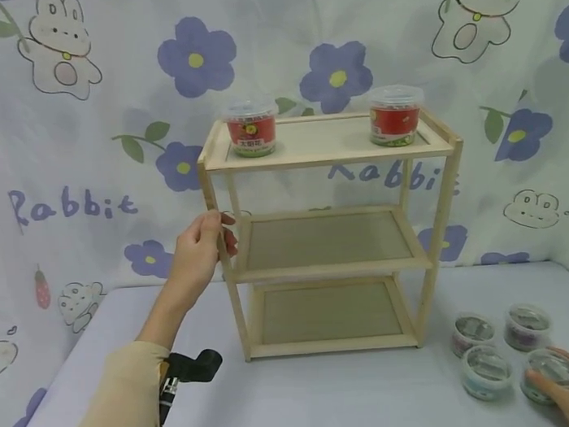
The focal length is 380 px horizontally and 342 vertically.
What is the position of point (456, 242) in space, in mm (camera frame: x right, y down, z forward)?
(358, 67, 778)

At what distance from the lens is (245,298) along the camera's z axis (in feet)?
2.620

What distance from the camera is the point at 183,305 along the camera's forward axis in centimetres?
41.5

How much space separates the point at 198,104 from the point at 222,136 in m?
0.136

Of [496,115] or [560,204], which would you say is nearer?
[496,115]

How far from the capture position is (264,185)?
69.5 cm

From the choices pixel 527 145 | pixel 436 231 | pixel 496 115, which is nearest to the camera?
pixel 436 231

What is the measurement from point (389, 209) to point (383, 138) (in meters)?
0.270

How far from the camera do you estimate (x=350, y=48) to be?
0.557 meters

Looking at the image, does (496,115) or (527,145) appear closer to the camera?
(496,115)

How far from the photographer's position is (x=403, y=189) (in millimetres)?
652

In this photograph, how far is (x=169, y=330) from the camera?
0.399 meters

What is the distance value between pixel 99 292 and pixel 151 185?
0.332 meters

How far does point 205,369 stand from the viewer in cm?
40.7

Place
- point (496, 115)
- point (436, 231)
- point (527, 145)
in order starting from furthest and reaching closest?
point (527, 145) → point (496, 115) → point (436, 231)

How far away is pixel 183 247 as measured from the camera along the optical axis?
1.491 ft

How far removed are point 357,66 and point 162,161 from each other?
379 millimetres

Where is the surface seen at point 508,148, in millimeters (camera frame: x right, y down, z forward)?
(406, -131, 670)

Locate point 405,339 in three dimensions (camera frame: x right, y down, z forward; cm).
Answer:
(21.2, 24.5, 66.5)

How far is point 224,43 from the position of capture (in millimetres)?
545

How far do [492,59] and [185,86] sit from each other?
478 millimetres

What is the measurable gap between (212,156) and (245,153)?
0.041 meters
